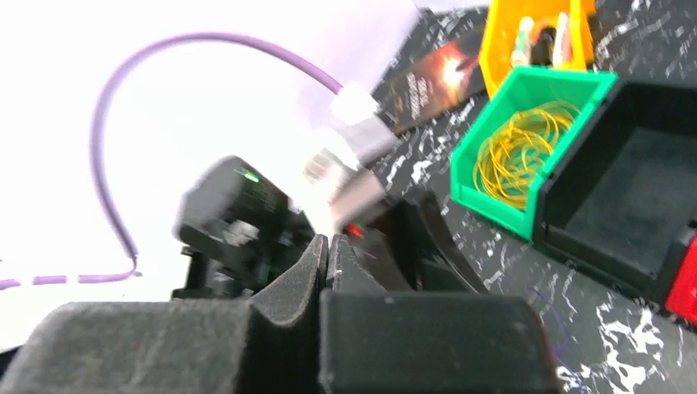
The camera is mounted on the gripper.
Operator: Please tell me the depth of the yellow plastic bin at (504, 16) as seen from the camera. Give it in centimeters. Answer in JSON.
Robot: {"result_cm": 53.6}
